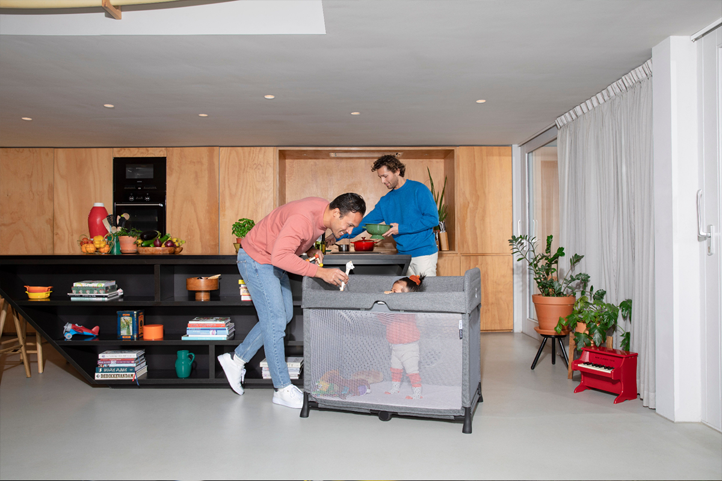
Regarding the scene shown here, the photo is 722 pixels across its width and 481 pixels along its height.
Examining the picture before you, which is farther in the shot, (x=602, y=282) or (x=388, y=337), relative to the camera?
(x=602, y=282)

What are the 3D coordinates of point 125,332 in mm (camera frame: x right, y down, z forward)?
(-1569, 611, 3100)

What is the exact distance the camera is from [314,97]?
3.41m

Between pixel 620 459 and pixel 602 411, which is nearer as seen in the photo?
pixel 620 459

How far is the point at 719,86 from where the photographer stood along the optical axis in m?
2.30

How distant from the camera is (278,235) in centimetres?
241

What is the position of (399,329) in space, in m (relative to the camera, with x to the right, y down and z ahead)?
(0.19, 0.43, 2.24)

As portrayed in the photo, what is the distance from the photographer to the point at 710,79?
236cm

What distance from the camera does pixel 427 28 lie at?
2.33m

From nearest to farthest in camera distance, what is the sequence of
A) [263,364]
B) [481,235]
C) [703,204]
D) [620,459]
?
[620,459] < [703,204] < [263,364] < [481,235]

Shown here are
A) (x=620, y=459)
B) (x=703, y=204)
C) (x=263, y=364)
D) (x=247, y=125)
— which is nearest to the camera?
(x=620, y=459)

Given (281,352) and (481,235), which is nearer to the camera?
(281,352)

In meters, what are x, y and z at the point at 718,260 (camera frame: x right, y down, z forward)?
(1.79, 0.10, 2.32)

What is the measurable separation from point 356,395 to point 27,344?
2878 millimetres

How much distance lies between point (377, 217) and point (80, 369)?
2298 millimetres

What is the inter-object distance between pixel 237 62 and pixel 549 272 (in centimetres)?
272

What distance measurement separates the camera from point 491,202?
504 cm

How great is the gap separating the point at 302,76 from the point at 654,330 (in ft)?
8.63

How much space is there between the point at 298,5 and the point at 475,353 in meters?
2.00

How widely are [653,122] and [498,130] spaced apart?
6.00 feet

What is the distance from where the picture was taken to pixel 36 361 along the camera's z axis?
3.94 m

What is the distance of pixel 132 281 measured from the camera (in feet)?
10.8

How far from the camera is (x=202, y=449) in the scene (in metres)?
2.14
